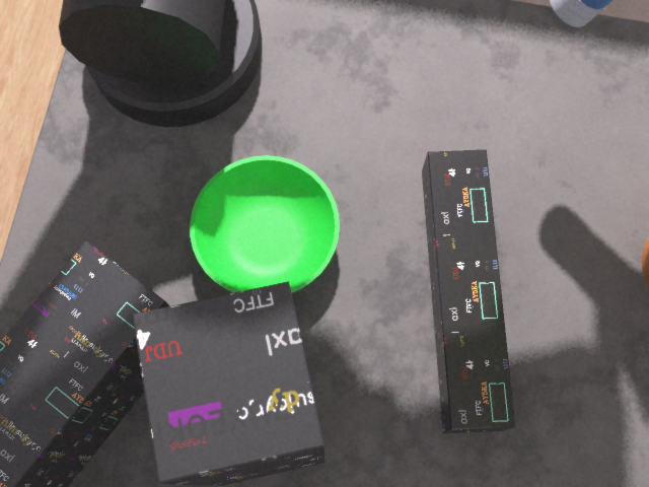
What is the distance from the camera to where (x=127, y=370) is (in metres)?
0.50

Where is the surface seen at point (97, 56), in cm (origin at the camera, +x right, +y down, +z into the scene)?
(-14.5, -11.9, 53.9)

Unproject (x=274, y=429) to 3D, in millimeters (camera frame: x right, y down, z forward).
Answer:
(-21, 76, 346)

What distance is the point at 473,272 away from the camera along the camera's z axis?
1.792 ft

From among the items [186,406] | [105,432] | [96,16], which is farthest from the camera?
[105,432]

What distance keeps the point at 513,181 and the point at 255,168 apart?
184 mm

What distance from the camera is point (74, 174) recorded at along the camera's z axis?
23.88 inches

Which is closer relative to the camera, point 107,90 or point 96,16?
point 96,16

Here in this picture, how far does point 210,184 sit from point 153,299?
0.397ft

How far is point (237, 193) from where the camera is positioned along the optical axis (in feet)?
1.94

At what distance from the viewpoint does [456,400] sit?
20.60 inches

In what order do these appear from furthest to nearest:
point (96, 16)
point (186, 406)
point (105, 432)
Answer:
point (105, 432) > point (96, 16) > point (186, 406)

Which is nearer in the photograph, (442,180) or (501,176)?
(442,180)

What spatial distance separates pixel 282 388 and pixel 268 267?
237mm

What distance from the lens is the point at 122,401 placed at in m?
0.53

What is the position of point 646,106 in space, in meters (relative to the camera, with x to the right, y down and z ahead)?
(0.236, -0.101, 0.620)

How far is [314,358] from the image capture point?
0.57 m

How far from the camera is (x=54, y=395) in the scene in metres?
0.47

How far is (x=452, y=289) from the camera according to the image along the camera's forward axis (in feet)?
1.78

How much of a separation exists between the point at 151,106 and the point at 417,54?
20.0 centimetres

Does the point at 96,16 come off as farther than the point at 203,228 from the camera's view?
No

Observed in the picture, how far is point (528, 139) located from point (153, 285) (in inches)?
11.32

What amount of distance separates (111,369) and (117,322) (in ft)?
0.09
